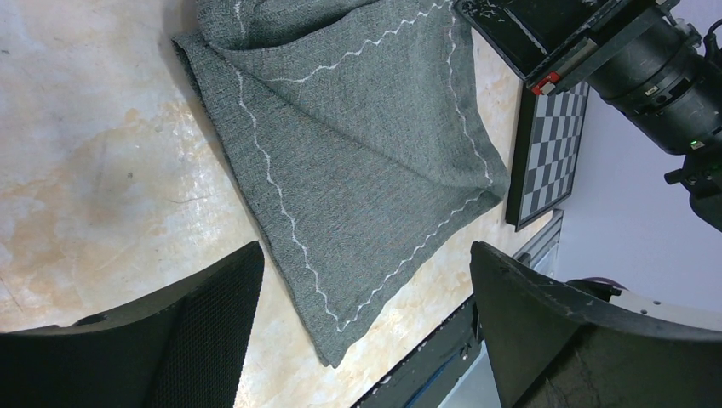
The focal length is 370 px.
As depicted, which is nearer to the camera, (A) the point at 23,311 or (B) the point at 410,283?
(A) the point at 23,311

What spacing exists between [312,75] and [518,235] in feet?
1.64

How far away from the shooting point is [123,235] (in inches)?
6.45

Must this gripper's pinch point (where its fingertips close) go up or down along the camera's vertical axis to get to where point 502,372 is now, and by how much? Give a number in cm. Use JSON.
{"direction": "down", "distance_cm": 3.3}

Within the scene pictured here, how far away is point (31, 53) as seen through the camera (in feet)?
0.43

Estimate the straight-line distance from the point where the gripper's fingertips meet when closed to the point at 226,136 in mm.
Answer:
94

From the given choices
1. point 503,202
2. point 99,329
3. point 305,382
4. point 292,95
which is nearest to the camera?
point 99,329

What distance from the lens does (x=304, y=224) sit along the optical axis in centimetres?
23.9

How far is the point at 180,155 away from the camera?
176mm

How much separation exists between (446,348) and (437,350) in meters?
0.02

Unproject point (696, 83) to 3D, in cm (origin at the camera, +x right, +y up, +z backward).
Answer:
(22.2, 8.1, -24.6)

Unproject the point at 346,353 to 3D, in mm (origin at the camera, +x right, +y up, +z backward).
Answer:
(-18, -126, -310)

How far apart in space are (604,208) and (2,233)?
0.86 m

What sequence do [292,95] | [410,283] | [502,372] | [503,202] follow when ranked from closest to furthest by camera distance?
[502,372]
[292,95]
[410,283]
[503,202]

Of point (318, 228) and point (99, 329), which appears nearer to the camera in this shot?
point (99, 329)

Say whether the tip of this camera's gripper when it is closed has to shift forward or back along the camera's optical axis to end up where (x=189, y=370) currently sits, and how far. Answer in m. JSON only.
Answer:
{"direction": "back", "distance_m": 0.063}

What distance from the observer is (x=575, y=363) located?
0.07 m

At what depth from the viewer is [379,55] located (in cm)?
23.9

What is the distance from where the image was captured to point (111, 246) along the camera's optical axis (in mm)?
162

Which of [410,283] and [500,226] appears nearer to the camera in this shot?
[410,283]

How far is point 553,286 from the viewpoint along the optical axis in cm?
9.6

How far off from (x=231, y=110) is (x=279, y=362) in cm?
17.2

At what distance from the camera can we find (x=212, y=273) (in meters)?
0.11

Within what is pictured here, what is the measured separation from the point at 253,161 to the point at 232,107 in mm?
31

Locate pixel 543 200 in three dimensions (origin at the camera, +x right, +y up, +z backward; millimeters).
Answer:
(283, 6, -587)

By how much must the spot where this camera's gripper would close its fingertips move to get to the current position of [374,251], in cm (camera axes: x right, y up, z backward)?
(0.6, -2.0, -15.5)

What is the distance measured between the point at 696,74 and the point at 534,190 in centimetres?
30.2
